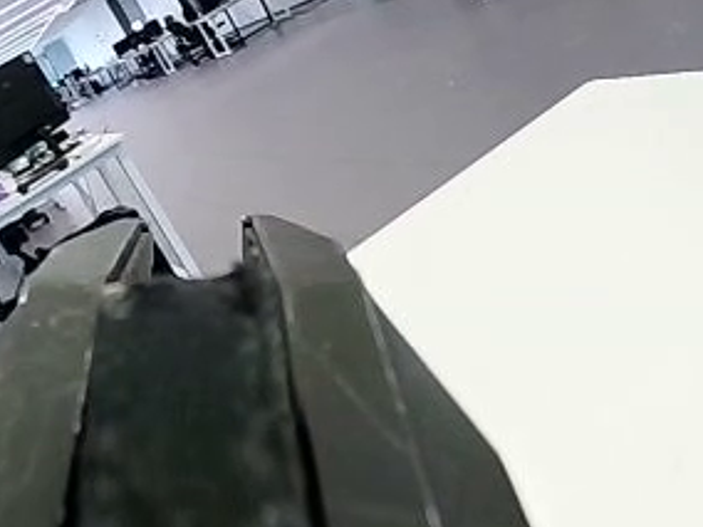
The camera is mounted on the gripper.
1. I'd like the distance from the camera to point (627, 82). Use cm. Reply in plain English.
Point (627, 82) sits about 72.7 cm away.
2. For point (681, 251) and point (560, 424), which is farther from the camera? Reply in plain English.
Point (681, 251) is deeper.
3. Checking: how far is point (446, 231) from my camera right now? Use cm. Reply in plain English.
It's roughly 64.6 cm from the lens.
